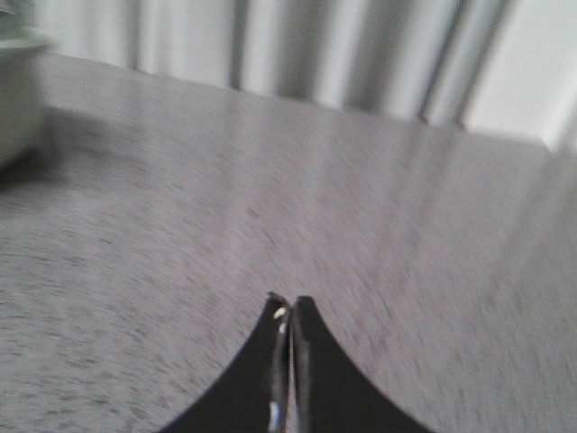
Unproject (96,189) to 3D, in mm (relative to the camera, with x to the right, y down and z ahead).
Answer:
(-173, -15, 391)

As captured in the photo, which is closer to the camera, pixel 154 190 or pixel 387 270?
pixel 387 270

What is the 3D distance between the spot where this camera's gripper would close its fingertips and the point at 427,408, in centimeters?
16.6

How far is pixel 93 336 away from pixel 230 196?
0.183 meters

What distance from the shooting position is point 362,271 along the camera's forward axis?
0.340 m

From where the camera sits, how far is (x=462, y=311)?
1.035 ft

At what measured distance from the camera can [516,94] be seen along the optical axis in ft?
2.080

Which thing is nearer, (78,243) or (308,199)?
(78,243)

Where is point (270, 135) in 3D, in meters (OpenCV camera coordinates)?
(-0.027, -0.089, 0.548)

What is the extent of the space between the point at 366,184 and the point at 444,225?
0.092 m

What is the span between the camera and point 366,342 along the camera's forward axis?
0.915 ft

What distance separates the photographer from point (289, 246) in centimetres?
35.4

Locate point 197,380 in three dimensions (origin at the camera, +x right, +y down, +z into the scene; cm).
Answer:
(-5.1, 9.4, 24.1)

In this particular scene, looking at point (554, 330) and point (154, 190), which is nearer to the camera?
point (554, 330)

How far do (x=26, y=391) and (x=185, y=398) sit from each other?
3.12 inches

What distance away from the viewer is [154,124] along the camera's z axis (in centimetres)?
53.4

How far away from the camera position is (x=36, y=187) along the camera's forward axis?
38.4cm

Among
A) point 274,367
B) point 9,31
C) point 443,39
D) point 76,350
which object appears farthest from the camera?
point 443,39

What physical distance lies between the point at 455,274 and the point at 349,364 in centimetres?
29.6

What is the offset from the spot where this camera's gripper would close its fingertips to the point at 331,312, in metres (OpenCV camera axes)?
(0.026, 0.039, 0.179)

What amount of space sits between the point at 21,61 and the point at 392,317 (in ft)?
1.087

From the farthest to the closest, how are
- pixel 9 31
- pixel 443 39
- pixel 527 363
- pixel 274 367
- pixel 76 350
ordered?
pixel 443 39
pixel 9 31
pixel 527 363
pixel 76 350
pixel 274 367

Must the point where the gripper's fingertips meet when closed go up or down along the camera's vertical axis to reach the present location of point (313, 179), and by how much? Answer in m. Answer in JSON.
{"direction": "up", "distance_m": 0.060}

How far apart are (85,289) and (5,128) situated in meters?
0.163

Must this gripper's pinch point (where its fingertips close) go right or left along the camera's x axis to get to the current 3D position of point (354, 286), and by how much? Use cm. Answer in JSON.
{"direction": "right", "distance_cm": 4.5}

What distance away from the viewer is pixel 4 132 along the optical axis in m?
0.354

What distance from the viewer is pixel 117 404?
22.4 centimetres
